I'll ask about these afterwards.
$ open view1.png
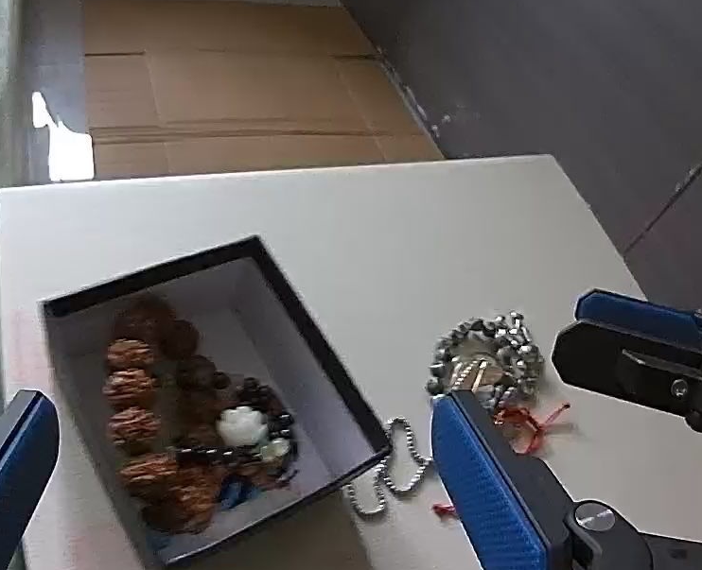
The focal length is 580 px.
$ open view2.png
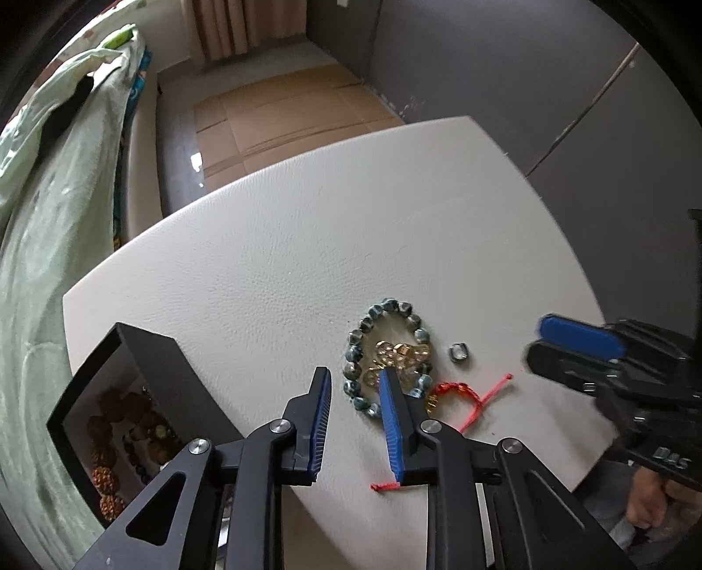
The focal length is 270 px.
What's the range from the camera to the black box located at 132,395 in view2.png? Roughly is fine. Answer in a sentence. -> The depth at the black box located at 132,395 in view2.png is 11 cm.
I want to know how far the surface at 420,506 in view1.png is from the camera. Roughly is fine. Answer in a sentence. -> Seen from the camera, the surface at 420,506 in view1.png lies at a depth of 28 cm.
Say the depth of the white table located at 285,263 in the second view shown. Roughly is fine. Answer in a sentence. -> The white table located at 285,263 in the second view shown lies at roughly 16 cm from the camera.
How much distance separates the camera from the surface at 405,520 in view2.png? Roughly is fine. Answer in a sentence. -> The estimated depth of the surface at 405,520 in view2.png from the camera is 13 cm.
